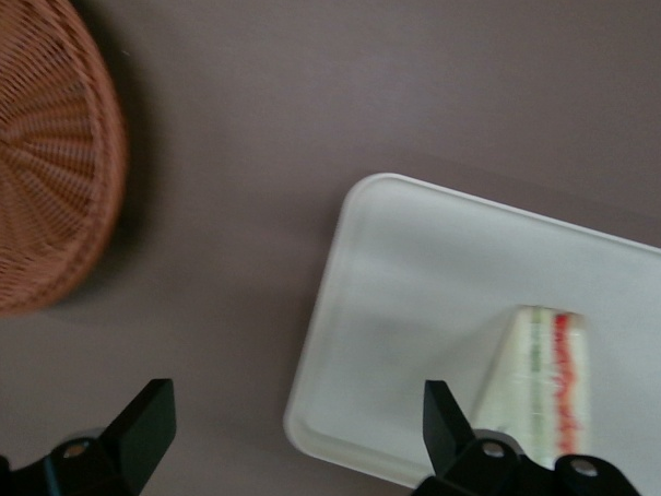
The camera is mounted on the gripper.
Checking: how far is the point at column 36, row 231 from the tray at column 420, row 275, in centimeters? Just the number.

33.0

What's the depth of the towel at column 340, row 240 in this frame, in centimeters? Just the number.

Towel not visible

